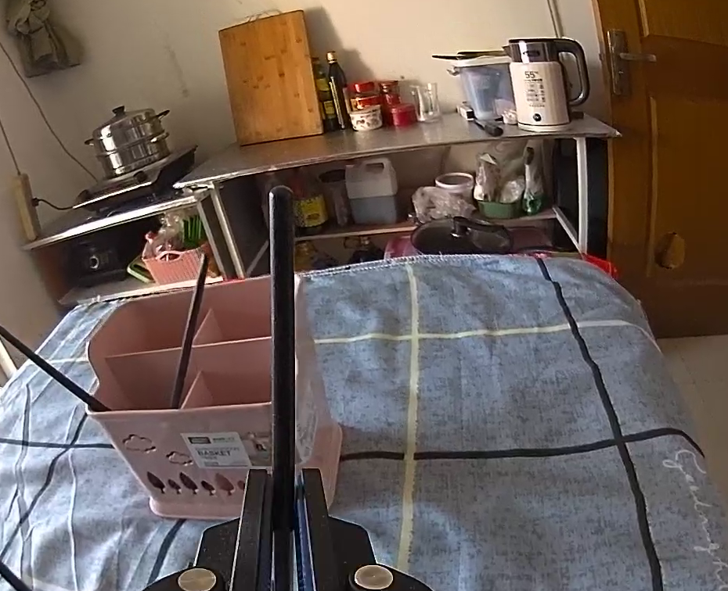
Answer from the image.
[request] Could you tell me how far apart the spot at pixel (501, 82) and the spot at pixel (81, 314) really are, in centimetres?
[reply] 122.2cm
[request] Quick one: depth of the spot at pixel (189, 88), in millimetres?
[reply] 1563mm
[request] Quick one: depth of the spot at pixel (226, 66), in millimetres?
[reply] 1486mm
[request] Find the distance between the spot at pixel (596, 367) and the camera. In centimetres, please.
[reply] 38.5cm
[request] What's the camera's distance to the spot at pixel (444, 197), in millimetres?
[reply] 1520mm
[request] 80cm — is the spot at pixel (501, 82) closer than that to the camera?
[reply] no
